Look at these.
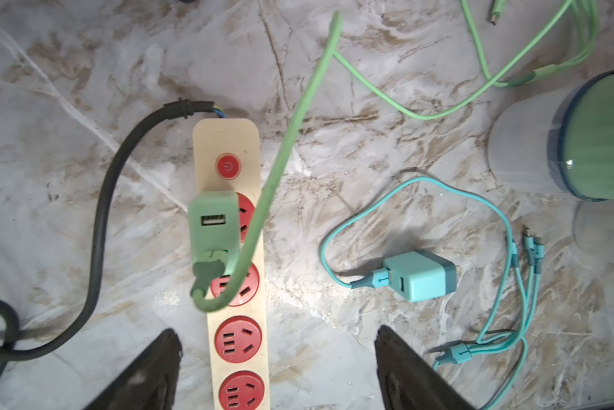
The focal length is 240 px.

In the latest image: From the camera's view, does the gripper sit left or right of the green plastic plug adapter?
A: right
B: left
B: left

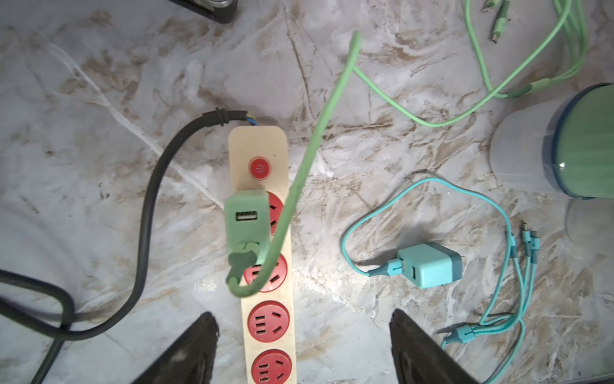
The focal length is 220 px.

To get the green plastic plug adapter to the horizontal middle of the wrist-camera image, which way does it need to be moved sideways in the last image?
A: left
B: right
A: left

